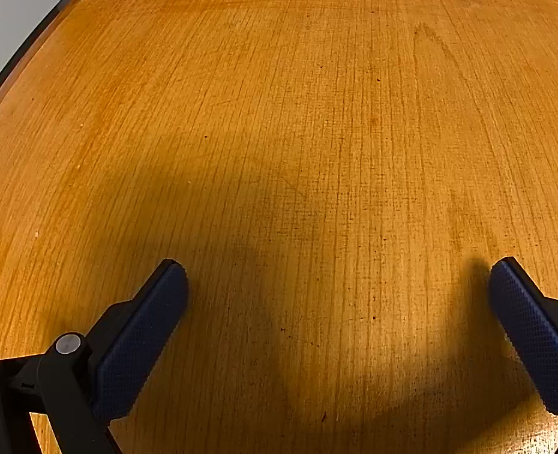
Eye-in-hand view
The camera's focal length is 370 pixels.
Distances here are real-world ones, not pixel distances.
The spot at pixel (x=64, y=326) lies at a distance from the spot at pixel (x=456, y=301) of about 13.1 cm.
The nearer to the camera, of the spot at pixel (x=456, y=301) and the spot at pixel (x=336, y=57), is the spot at pixel (x=456, y=301).
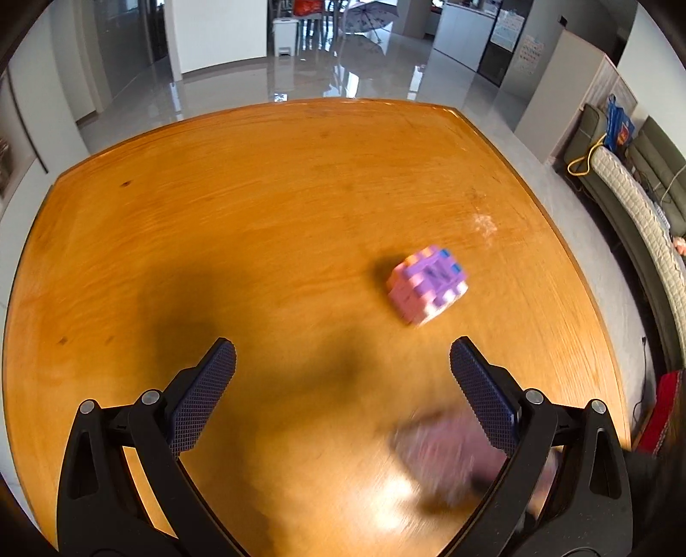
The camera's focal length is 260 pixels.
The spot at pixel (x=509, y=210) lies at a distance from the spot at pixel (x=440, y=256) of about 17.5 cm.
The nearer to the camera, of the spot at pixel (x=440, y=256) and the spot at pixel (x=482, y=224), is the spot at pixel (x=440, y=256).
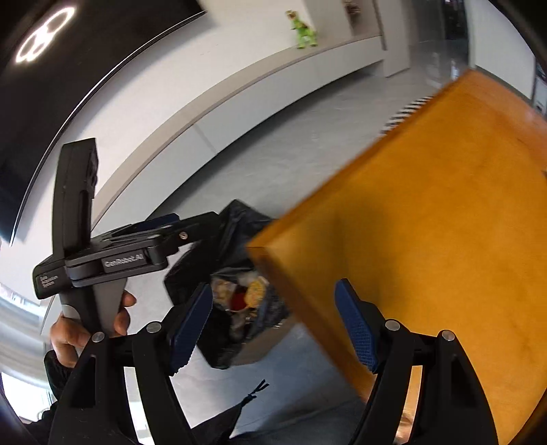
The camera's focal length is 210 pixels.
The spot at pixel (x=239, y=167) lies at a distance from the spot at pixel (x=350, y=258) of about 92.0 cm.
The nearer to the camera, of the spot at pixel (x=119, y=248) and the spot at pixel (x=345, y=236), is the spot at pixel (x=119, y=248).
